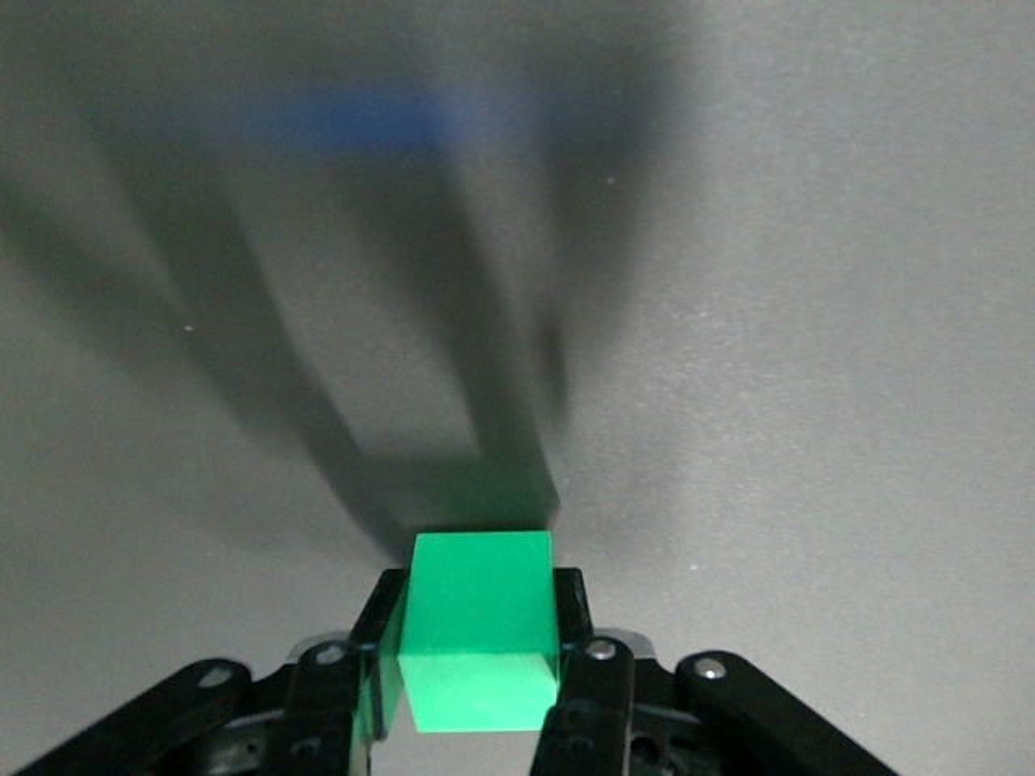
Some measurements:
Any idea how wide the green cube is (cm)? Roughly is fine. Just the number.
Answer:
3
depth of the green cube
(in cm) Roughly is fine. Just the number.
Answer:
14
